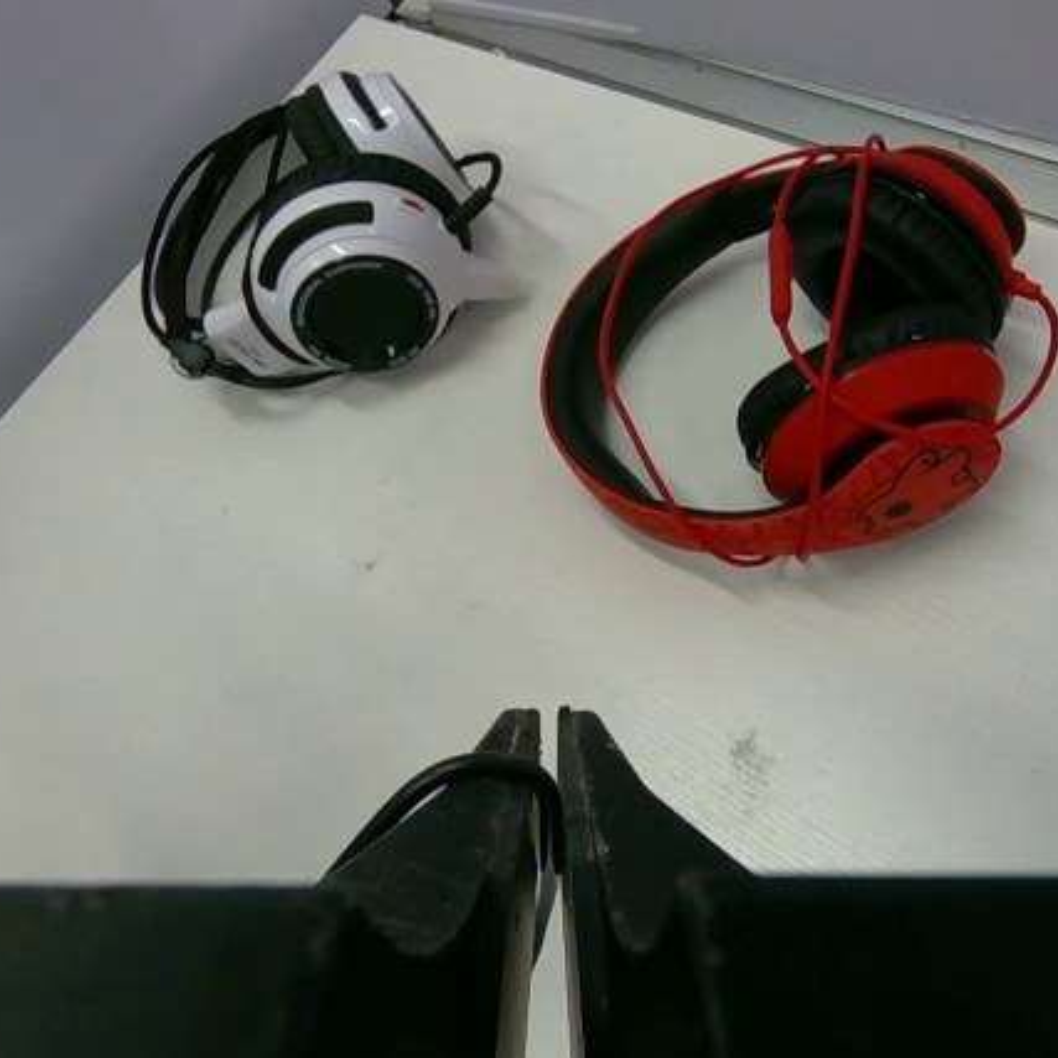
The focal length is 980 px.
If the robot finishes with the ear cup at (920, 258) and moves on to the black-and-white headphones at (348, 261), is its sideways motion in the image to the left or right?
left
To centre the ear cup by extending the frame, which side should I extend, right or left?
right
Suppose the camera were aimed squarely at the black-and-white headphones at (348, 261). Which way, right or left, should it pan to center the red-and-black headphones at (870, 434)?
right
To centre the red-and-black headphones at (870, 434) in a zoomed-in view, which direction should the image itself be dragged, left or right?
left
